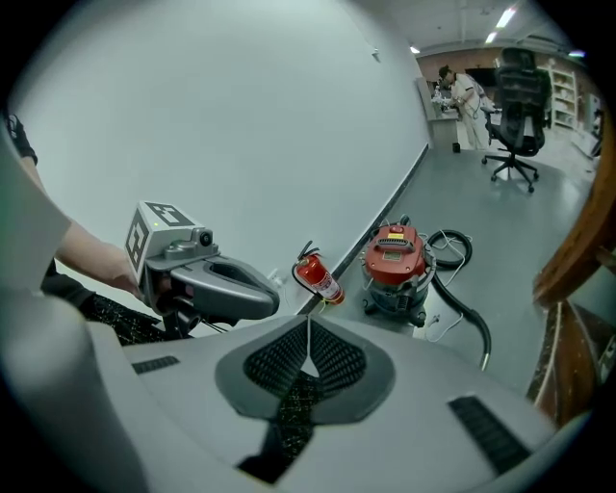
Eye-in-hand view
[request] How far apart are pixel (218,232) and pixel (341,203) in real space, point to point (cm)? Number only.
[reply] 66.5
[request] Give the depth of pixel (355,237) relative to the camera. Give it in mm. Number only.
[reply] 1006
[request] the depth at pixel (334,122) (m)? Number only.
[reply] 0.645
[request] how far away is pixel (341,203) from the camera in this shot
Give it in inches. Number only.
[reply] 32.8
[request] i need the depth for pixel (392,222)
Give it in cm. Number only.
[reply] 109.7
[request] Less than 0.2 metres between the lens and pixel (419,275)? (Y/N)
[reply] N
